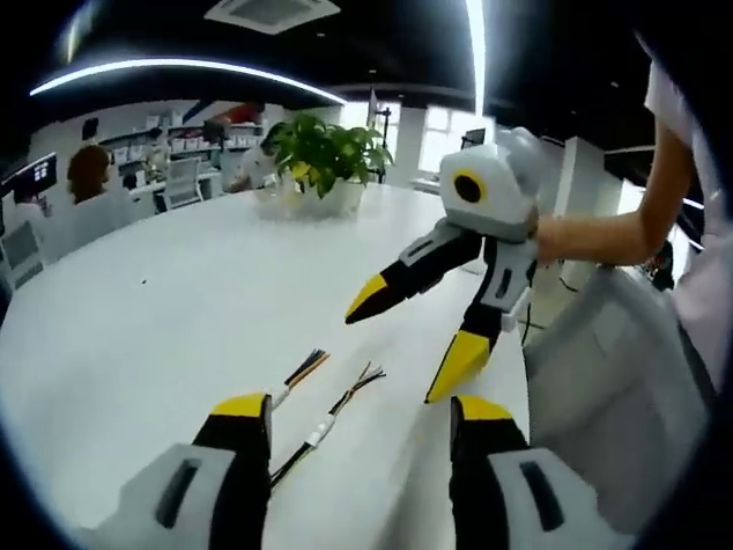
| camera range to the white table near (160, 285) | 30.3 centimeters |
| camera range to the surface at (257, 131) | 456.2 centimeters |
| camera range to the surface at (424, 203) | 126.5 centimeters |
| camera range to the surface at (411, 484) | 13.0 centimeters |
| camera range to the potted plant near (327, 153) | 63.0 centimeters |
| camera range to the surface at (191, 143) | 335.8 centimeters |
